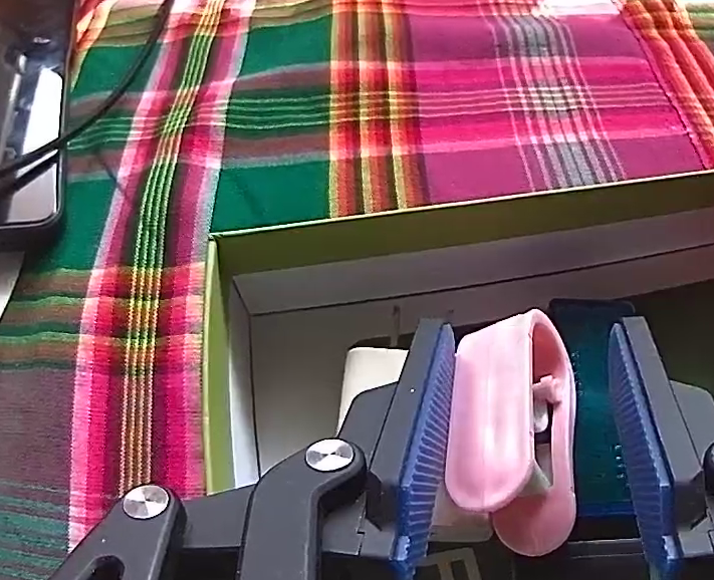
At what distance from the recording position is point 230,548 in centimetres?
7.8

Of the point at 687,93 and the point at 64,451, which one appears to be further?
the point at 687,93

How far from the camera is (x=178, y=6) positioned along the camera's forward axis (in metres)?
0.255

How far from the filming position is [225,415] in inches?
5.02

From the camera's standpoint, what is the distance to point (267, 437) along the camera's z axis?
149mm

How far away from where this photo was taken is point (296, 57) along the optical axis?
0.726 ft

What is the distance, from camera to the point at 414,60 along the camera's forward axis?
0.217 meters

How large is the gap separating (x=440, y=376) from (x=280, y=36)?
0.174 metres

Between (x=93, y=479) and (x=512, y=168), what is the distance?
155 millimetres

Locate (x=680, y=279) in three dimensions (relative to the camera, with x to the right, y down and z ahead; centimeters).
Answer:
(9.1, -0.1, 15.8)

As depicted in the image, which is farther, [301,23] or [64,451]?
[301,23]

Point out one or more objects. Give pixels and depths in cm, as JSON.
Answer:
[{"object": "pink clip", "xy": [504, 429], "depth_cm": 11.0}]

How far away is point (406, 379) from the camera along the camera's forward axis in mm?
103

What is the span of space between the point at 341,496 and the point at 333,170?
0.128 metres

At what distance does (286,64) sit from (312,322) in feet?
0.352

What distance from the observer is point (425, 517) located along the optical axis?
0.280 feet

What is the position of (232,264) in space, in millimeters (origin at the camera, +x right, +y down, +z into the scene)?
(-30, -5, 147)

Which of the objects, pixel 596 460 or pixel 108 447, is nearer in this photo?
pixel 596 460
